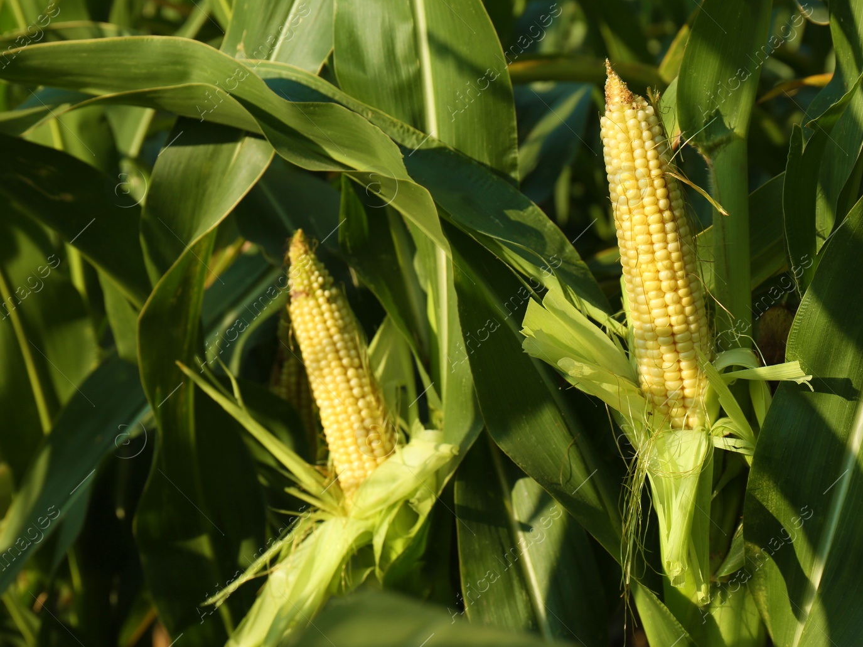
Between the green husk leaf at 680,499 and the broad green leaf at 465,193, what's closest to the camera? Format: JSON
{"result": "green husk leaf"}
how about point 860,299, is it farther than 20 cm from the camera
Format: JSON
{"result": true}
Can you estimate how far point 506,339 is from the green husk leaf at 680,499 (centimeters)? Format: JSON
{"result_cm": 11.0}
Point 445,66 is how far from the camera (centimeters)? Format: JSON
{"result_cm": 46.3}
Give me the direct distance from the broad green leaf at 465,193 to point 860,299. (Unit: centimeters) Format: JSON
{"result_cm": 19.1}
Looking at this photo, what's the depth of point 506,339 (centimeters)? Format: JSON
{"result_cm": 40.7}
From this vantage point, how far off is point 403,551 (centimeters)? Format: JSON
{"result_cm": 43.1}
